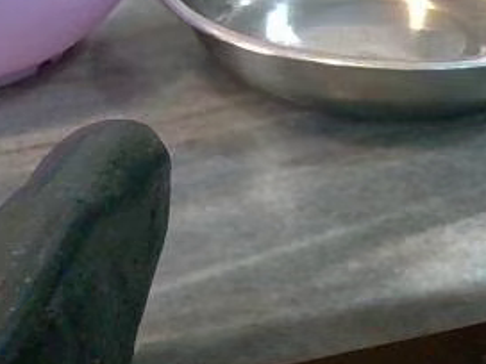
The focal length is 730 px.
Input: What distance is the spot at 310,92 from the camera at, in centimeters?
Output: roughly 20.9 centimeters
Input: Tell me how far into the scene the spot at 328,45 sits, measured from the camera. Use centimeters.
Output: roughly 25.6 centimeters
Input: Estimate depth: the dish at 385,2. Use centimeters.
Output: roughly 27.5 centimeters
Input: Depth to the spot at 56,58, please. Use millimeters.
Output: roughly 255 millimeters
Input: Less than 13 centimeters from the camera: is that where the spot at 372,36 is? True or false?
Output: false
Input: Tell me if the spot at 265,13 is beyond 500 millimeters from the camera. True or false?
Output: false
